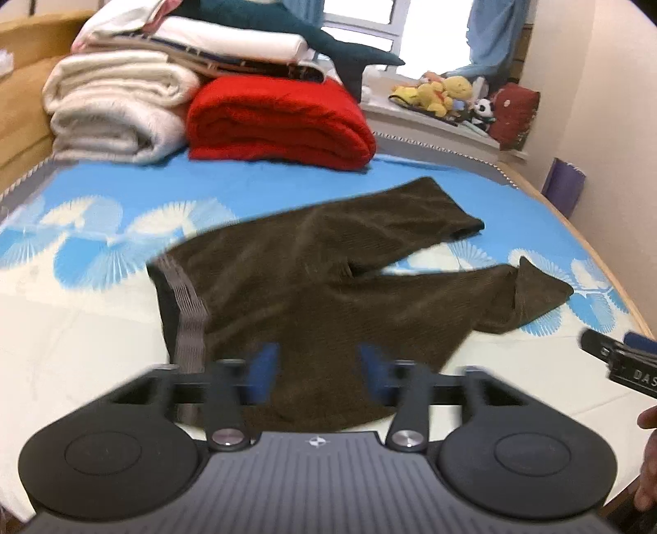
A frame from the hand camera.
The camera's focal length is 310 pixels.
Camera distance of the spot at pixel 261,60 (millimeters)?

752 millimeters

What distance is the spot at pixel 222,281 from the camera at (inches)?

18.7 inches

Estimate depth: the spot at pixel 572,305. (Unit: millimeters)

602 millimeters

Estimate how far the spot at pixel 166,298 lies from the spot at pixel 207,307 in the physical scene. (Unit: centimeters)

7.4 centimeters

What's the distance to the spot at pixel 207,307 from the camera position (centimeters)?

42.6 centimeters

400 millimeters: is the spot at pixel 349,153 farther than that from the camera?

yep

